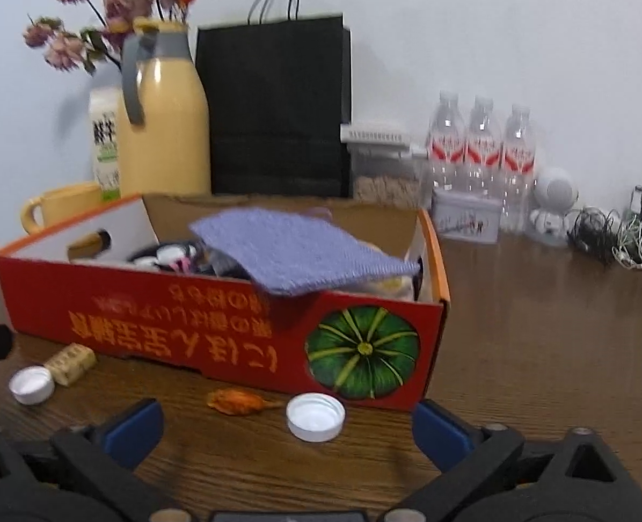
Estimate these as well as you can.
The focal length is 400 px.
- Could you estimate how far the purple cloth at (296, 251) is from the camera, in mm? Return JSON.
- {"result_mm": 228}
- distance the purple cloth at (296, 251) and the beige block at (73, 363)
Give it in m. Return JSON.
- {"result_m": 0.162}
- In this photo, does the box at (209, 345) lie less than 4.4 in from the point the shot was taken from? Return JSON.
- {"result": false}
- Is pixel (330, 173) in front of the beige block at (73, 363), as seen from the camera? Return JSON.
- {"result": false}
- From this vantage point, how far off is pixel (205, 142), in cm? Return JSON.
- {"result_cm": 54.8}
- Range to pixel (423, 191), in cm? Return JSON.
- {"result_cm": 63.4}
